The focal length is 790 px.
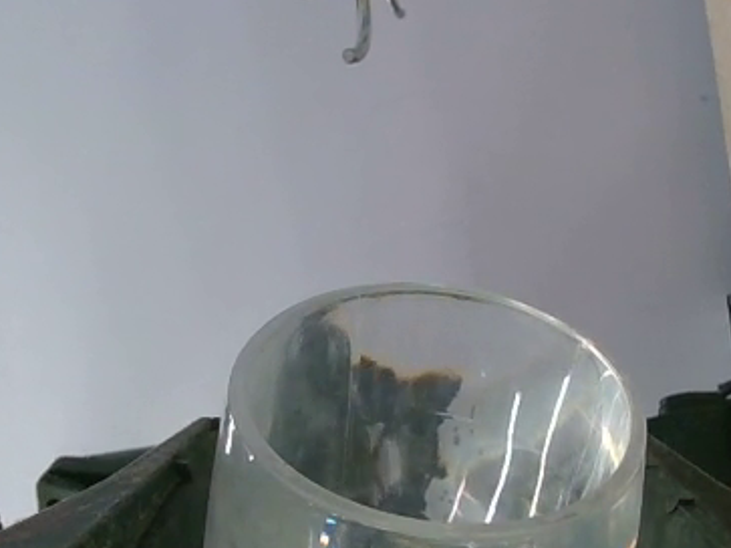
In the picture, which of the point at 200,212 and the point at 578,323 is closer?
the point at 578,323

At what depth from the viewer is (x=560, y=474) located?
5.71 inches

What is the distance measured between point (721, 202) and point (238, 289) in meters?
0.54

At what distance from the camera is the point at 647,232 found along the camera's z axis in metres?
0.82

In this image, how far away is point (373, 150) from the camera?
86.0 centimetres

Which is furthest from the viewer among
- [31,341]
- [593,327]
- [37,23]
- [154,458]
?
[31,341]

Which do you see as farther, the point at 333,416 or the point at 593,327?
the point at 593,327

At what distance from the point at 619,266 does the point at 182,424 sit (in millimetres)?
542

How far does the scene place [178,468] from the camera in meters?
0.11

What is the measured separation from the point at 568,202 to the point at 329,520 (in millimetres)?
766

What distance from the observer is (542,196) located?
2.732ft

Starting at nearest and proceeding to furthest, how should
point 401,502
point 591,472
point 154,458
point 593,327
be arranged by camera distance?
1. point 154,458
2. point 591,472
3. point 401,502
4. point 593,327

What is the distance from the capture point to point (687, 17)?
0.77 meters

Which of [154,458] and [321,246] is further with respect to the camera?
[321,246]

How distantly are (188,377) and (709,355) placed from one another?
59.6 cm

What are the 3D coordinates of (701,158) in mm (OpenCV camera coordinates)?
(348, -120, 792)

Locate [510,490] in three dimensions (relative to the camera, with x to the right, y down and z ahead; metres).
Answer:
(0.029, 0.044, 0.155)

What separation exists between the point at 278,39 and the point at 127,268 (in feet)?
1.03

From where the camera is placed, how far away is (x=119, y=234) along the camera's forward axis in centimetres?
93.0

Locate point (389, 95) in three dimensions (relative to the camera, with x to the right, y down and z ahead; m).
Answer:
(0.027, -0.188, 0.847)

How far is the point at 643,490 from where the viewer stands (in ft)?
0.35

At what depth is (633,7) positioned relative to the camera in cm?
78.2

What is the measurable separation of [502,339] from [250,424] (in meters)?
0.06
